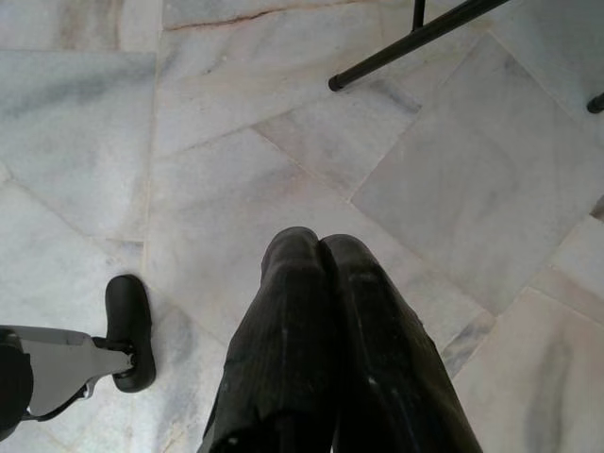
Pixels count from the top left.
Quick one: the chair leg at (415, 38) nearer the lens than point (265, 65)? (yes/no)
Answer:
Yes
